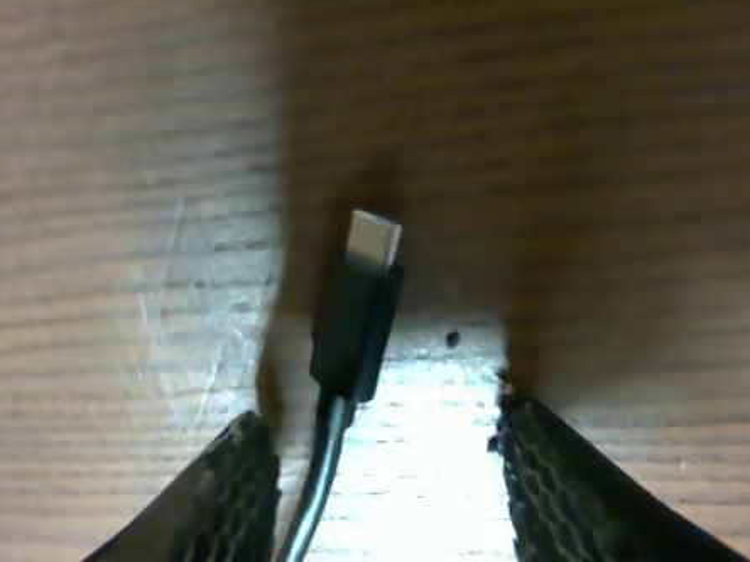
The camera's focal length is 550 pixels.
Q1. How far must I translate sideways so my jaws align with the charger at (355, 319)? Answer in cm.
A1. 0.2 cm left

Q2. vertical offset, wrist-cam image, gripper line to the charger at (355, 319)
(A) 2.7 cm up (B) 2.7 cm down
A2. (A)

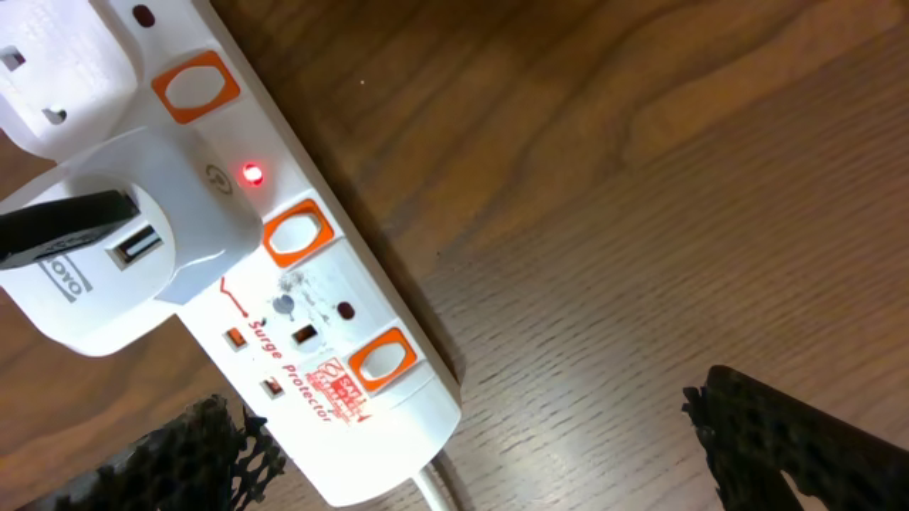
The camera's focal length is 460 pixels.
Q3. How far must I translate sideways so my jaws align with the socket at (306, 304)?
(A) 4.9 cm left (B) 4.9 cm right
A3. (A)

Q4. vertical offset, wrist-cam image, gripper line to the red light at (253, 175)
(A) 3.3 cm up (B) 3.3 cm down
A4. (A)

